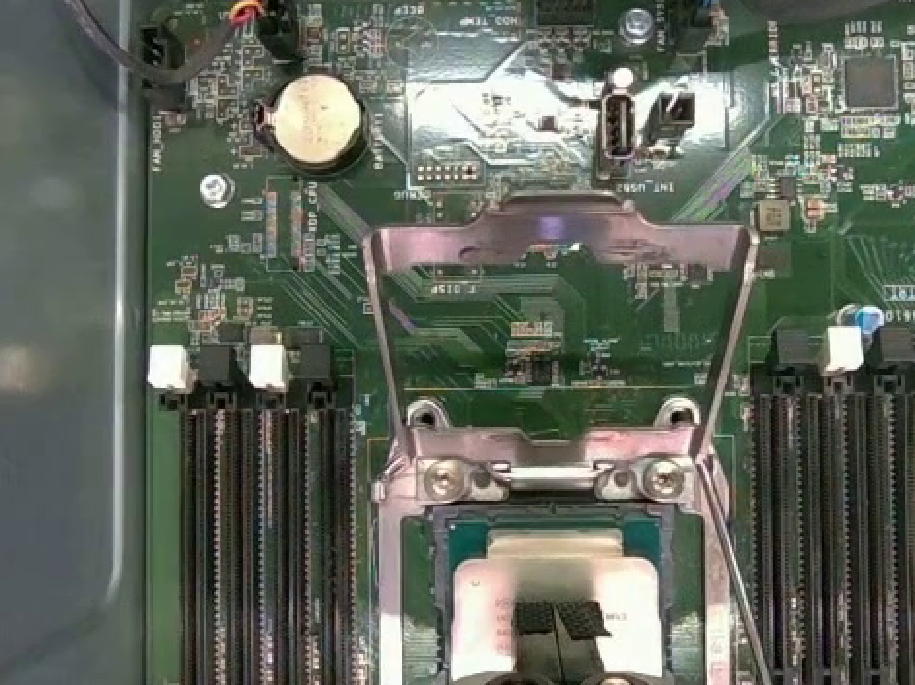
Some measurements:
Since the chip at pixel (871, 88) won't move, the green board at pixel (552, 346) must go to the right in the image to meet it.
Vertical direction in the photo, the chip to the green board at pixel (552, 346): down.
